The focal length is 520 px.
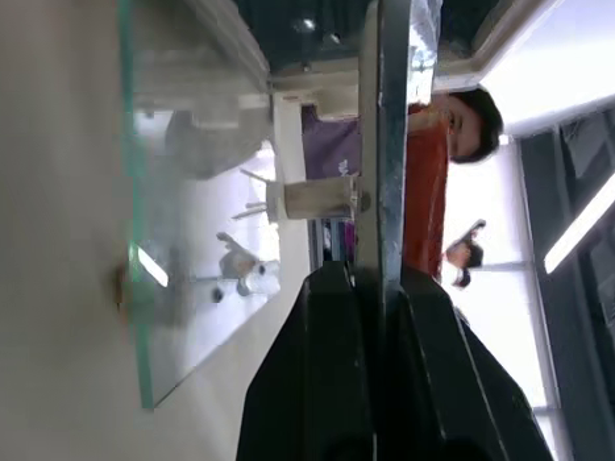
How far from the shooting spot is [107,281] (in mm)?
181

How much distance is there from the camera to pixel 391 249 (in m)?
0.073

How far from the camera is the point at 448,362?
0.062 metres

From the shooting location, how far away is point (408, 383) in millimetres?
63

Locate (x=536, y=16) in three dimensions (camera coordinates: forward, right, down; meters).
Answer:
(0.328, 0.146, -0.137)

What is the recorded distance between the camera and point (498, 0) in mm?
343

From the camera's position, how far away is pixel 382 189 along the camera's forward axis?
0.072m

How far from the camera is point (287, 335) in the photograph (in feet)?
0.236

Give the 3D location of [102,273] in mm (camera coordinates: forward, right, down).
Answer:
(179, -70, 15)

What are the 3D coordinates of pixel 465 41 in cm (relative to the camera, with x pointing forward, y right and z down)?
(38.1, 11.6, -14.0)

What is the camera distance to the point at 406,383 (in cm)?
6.5

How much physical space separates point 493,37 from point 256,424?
0.367 m

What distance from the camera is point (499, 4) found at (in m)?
0.343
